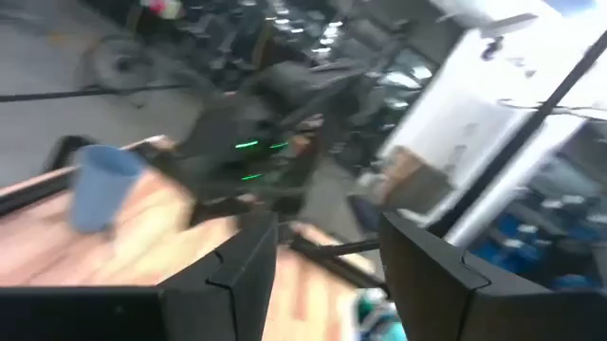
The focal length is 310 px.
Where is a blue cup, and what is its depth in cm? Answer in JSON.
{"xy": [100, 190], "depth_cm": 43.9}
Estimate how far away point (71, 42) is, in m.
3.420
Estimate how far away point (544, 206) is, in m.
4.112
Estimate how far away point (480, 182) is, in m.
0.699
